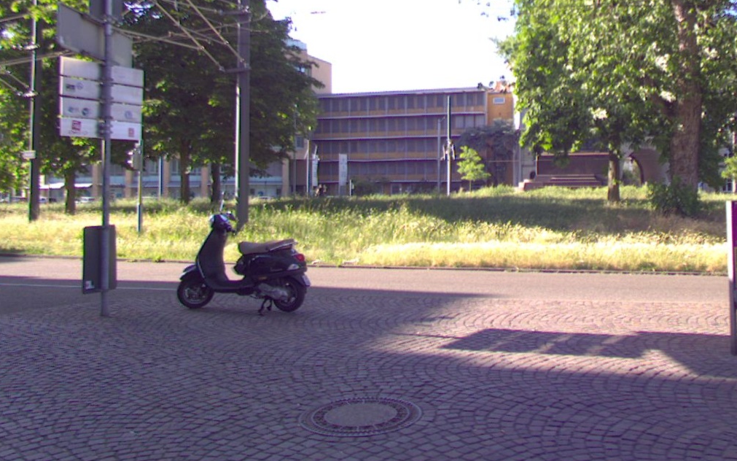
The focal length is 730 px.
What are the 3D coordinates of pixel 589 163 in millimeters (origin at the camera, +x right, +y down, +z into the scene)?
(14097, -4068, 44726)

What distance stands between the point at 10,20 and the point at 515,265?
91.1 ft

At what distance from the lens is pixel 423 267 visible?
49.6ft

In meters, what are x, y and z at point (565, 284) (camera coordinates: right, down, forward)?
(3.38, 0.91, 12.19)

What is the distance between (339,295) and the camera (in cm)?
1128

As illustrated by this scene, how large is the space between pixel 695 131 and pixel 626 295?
10.9 metres

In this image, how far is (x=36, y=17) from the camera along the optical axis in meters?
28.0

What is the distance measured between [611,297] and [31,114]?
3007 cm

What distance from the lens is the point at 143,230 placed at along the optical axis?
84.2 feet

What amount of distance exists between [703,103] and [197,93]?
54.6ft

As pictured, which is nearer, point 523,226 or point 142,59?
point 523,226

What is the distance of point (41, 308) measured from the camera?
10604 millimetres

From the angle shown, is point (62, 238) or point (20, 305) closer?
point (20, 305)

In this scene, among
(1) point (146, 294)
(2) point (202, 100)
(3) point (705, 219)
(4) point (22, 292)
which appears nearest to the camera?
(1) point (146, 294)

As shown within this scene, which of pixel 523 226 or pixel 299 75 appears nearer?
pixel 523 226

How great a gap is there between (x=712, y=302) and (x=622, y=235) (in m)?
9.82

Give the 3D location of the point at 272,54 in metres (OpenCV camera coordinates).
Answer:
(-3.33, -6.11, 26.20)

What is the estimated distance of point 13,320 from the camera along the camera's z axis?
9.73 metres

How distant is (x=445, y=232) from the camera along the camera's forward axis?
2030 cm

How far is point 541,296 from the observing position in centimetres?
1063

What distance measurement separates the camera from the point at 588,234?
18666 millimetres

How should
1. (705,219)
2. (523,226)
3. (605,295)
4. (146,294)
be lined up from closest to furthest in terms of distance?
(605,295) < (146,294) < (705,219) < (523,226)

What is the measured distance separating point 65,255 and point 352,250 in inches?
336
